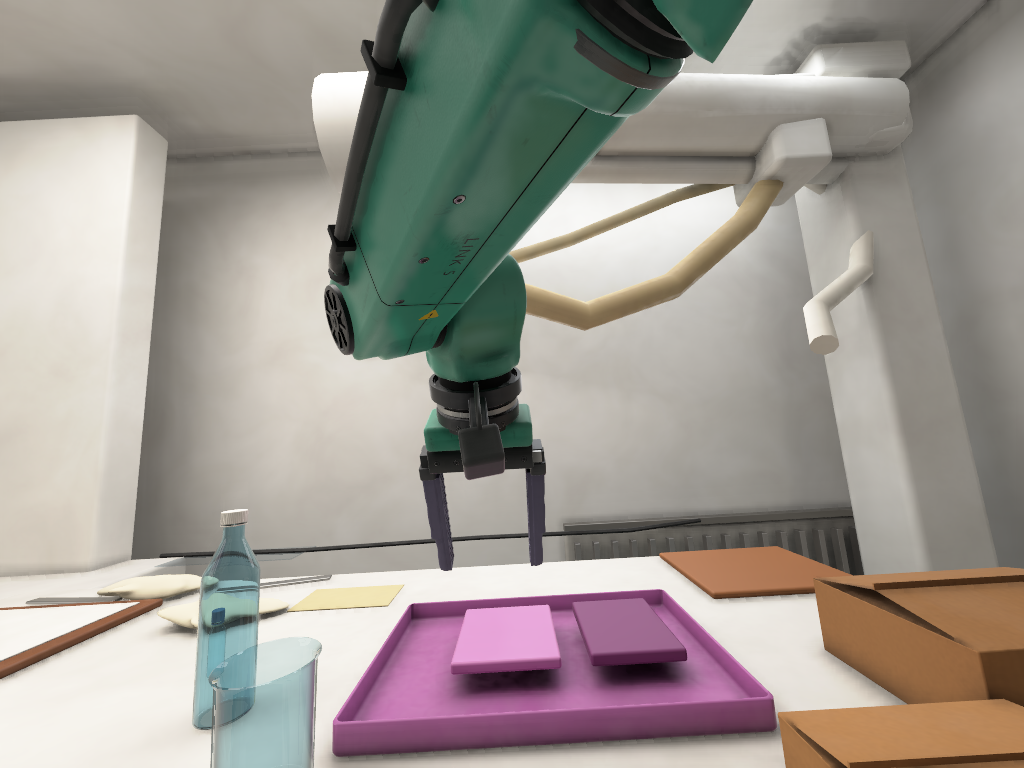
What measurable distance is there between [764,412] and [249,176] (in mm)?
2806

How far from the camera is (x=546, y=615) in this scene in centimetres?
65.9

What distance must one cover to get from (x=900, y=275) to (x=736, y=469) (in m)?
0.944

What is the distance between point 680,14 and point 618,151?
153.5 centimetres

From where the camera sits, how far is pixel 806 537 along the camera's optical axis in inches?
67.28

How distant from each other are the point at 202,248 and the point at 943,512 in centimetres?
323.7

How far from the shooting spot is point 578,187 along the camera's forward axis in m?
2.005

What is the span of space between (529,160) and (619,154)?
1529 millimetres

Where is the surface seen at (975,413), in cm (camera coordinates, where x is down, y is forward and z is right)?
(12.1, 161.1, 190.2)

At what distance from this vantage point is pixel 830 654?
1.896 ft

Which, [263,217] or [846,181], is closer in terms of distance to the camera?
[846,181]

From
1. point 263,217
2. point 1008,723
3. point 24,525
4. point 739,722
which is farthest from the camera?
point 263,217

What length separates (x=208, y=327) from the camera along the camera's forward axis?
1.901m

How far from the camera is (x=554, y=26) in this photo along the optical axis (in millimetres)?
76

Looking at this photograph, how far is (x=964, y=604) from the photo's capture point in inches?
18.22

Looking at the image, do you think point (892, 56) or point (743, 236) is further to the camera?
point (892, 56)

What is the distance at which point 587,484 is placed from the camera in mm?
1778

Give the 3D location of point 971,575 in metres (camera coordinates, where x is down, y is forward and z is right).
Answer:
(0.271, 0.556, 0.651)

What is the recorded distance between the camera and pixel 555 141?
110 millimetres

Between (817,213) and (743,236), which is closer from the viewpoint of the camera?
(743,236)

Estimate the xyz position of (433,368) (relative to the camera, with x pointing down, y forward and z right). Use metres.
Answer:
(-0.011, 0.282, -0.056)

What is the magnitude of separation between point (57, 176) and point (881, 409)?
3.162 meters

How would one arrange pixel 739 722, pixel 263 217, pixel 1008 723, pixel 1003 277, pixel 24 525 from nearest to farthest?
pixel 1008 723, pixel 739 722, pixel 24 525, pixel 1003 277, pixel 263 217
